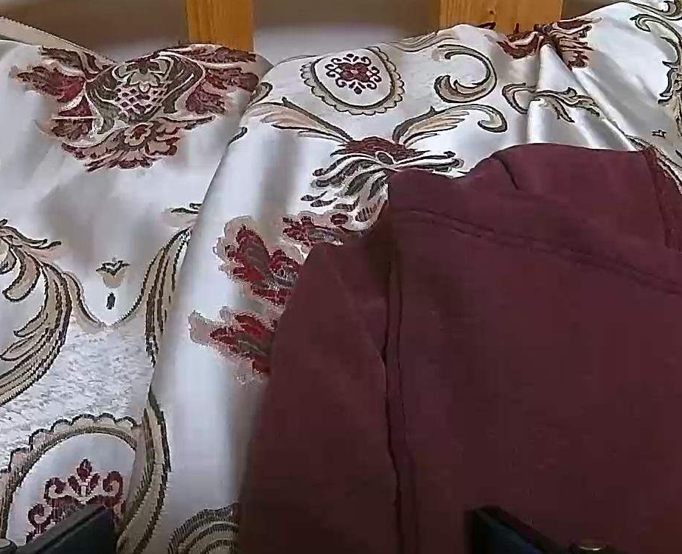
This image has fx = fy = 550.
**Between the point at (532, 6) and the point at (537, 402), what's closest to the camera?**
The point at (537, 402)

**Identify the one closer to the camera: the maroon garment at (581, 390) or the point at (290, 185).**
The maroon garment at (581, 390)

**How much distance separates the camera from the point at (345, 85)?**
Approx. 32.0 cm

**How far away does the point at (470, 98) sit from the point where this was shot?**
Approx. 32.3 cm

